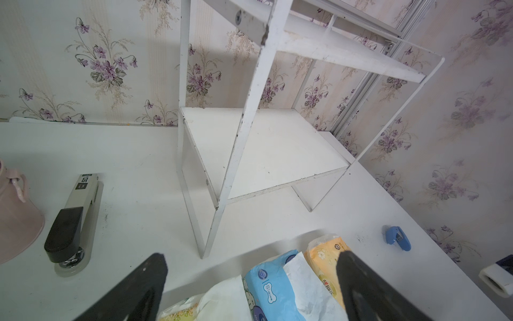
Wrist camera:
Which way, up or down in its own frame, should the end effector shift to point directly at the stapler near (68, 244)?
In gripper coordinates, pointing straight at the stapler near (68, 244) requires the gripper to move down.

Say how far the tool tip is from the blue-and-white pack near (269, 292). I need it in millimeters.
The gap between the jaw tips and the blue-and-white pack near (269, 292) is about 211 mm.

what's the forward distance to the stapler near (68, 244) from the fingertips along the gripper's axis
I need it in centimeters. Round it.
Along the gripper's pointing direction, the stapler near (68, 244) lies ahead of the fingertips by 10 cm.

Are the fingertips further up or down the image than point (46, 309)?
The fingertips are further up in the image.

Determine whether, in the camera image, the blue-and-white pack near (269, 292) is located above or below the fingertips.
In the camera image, the blue-and-white pack near (269, 292) is below the fingertips.

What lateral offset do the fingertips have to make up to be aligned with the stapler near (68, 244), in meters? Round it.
The arm's lateral step to align the jaws with the stapler near (68, 244) is 0.24 m left.

